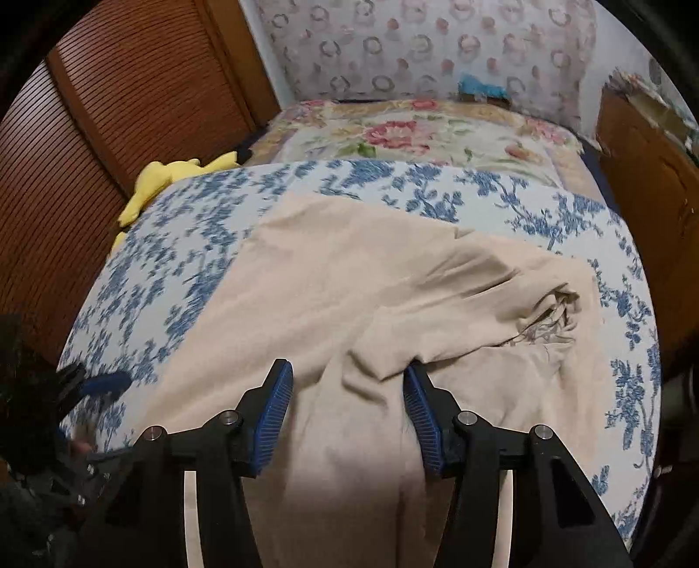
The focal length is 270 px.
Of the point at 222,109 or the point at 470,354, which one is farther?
the point at 222,109

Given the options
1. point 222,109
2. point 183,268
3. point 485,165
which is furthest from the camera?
point 222,109

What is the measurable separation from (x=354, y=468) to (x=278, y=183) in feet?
0.861

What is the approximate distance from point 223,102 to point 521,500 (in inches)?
54.73

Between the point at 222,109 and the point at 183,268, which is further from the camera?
the point at 222,109

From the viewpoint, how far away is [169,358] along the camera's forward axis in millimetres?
170

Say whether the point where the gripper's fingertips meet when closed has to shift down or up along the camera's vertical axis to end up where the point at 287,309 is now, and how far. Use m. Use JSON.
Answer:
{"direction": "up", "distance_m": 0.031}

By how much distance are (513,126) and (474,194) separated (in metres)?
0.979

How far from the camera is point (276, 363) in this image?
0.106 metres

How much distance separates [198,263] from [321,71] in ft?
6.711

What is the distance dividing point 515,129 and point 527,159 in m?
0.254

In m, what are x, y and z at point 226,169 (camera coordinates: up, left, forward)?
(0.369, 0.344, 0.655)

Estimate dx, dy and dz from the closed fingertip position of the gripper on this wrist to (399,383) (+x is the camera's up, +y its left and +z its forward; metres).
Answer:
(0.004, -0.019, -0.028)

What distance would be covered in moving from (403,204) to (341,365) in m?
0.137

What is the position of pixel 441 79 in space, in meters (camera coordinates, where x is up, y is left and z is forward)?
(1.417, -0.601, 1.248)

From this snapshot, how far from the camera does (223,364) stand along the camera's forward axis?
131mm

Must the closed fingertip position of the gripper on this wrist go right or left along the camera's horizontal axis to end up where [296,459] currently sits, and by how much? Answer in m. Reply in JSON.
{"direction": "left", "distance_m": 0.021}

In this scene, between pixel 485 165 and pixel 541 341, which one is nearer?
pixel 541 341

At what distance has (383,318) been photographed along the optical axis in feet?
0.390

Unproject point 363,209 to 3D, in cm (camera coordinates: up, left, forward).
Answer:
(5.9, -1.1, 17.3)

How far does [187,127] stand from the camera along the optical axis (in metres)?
0.781

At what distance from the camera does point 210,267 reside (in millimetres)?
212

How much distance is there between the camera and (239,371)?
129 mm

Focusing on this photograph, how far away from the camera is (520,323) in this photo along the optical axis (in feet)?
0.352

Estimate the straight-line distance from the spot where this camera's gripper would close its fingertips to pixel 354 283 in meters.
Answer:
0.047

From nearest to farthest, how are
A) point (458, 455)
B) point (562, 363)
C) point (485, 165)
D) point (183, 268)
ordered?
point (458, 455), point (562, 363), point (183, 268), point (485, 165)

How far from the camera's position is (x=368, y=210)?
0.171 m
